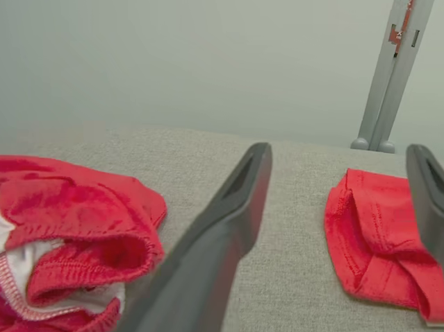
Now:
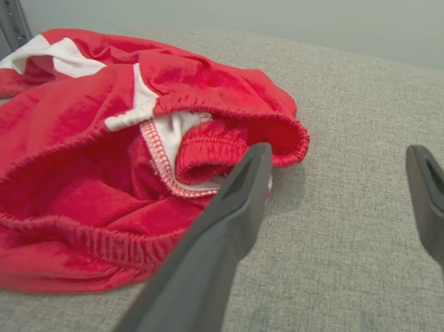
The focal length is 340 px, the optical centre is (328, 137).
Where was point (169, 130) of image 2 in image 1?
[21, 260]
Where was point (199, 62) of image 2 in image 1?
[64, 181]
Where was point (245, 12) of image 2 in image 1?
[149, 95]
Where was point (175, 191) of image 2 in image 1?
[26, 317]
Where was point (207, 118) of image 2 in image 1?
[59, 243]
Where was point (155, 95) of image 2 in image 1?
[11, 227]
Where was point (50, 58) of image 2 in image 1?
out of view
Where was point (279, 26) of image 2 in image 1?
[184, 106]
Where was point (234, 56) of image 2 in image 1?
[117, 156]
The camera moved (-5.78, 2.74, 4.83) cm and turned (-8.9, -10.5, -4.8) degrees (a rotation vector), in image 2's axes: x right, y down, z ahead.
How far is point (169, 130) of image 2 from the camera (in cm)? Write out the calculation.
Match in image 1: (21, 260)
Lens distortion: too large to triangulate
Depth ≈ 16.1 cm
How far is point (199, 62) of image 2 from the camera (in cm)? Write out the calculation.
Match in image 1: (64, 181)
Lens distortion: too large to triangulate
Depth ≈ 22.1 cm
